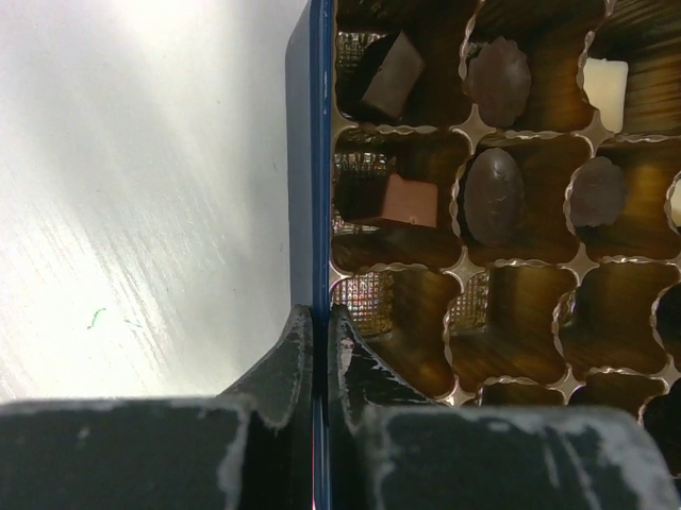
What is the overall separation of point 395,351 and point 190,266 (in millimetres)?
83

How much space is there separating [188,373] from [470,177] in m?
0.129

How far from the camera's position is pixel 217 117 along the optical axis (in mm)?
166

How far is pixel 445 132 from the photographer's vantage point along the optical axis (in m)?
0.148

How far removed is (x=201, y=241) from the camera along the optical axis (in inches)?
6.74

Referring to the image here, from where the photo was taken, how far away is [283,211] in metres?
0.178

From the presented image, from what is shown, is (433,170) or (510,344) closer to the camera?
(433,170)

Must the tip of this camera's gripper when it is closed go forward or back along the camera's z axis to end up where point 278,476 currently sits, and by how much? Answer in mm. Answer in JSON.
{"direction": "back", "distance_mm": 100}

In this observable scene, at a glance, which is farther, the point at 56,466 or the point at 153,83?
the point at 153,83

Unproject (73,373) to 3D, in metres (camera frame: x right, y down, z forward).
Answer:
(-0.099, 0.044, 0.166)

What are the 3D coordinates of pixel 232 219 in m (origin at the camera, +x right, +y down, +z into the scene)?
(-0.041, -0.013, 0.173)

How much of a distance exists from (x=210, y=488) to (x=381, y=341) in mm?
149

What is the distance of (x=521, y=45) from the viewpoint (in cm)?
16.5

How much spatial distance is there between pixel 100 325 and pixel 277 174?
0.283 feet

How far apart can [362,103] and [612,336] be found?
13.2cm

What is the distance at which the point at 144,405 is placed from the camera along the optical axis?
3.4 cm

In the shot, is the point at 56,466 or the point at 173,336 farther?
the point at 173,336

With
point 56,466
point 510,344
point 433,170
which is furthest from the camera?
point 510,344

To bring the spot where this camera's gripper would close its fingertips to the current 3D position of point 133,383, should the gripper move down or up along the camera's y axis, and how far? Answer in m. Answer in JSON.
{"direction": "down", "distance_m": 0.030}

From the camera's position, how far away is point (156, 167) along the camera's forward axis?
0.534 feet

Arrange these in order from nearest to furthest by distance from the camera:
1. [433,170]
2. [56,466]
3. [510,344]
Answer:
[56,466] → [433,170] → [510,344]

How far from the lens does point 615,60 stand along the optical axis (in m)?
0.172

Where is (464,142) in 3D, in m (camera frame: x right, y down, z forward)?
(0.039, -0.036, 0.147)

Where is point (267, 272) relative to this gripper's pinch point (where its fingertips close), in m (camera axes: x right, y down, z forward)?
(-0.023, -0.012, 0.031)

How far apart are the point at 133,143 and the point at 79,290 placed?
0.184 feet

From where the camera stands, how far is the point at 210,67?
16.2cm

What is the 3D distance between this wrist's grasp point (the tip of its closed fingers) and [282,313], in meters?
0.040
